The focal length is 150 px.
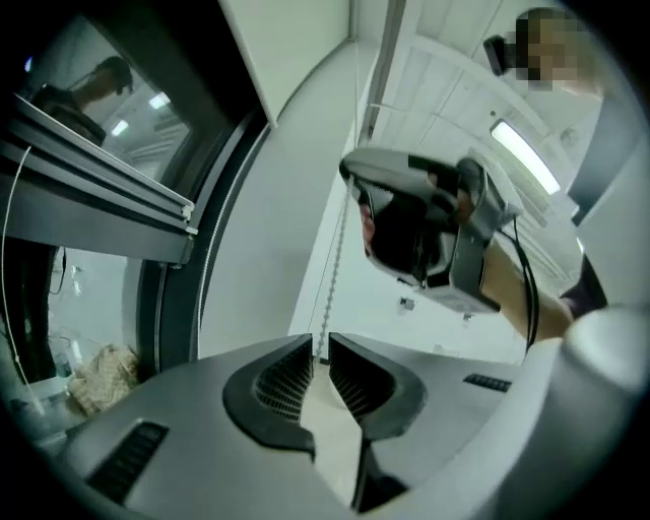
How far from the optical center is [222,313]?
320mm

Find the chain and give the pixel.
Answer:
(331,290)

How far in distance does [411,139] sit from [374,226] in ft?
6.960

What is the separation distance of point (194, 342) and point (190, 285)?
0.523 feet

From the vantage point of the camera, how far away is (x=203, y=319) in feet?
1.050

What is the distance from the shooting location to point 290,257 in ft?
1.069

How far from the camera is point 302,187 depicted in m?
0.342

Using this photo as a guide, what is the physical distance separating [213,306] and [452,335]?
2.737 meters

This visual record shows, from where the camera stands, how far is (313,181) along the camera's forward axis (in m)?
0.341

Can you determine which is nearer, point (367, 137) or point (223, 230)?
point (223, 230)

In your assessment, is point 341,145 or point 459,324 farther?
point 459,324

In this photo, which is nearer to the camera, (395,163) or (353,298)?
(395,163)

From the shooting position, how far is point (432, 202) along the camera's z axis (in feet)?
0.376

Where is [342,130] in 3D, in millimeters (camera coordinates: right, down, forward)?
(51, -362, 351)

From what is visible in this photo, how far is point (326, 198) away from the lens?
334mm

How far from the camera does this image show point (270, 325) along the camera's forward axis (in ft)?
1.020

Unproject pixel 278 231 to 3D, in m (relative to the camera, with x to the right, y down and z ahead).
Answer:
(-0.103, -0.065, 0.334)

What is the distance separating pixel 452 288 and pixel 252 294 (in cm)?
34.8
